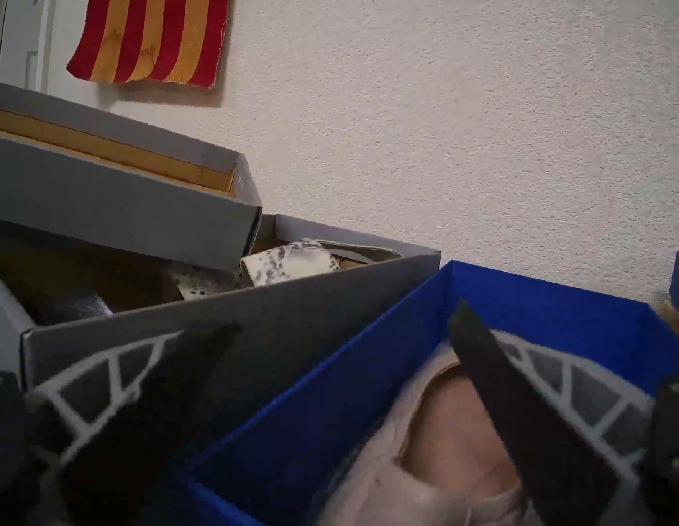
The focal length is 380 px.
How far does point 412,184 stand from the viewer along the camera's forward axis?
0.387 meters

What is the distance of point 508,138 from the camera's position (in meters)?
0.335

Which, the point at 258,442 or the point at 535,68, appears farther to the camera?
the point at 535,68

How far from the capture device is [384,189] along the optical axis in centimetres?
40.2

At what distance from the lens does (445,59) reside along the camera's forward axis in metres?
0.344

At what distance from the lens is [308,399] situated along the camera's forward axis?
12.9cm

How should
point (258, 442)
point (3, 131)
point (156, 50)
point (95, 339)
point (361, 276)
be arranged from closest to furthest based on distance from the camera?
point (95, 339) < point (258, 442) < point (361, 276) < point (3, 131) < point (156, 50)

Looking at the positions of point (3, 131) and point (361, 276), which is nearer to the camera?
point (361, 276)

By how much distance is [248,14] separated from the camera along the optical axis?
43.4 centimetres

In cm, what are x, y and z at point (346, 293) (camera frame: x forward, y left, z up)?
(18.1, -0.3, -1.5)

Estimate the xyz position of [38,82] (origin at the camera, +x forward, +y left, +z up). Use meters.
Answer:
(0.688, 0.664, 0.389)

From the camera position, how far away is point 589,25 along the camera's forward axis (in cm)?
28.0

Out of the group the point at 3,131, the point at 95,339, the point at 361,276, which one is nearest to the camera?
the point at 95,339

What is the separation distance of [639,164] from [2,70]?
6.147 ft

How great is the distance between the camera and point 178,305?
0.097m

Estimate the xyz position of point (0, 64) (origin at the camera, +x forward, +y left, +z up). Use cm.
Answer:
(111.4, 129.9, 73.5)

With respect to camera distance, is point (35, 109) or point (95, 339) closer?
point (95, 339)

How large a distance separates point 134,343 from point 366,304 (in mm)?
131

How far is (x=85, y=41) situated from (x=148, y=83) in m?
0.172

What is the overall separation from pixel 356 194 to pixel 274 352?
300 millimetres

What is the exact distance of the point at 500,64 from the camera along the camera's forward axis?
1.059 ft

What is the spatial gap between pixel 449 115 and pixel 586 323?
0.738ft

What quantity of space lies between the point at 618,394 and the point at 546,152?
1.029ft
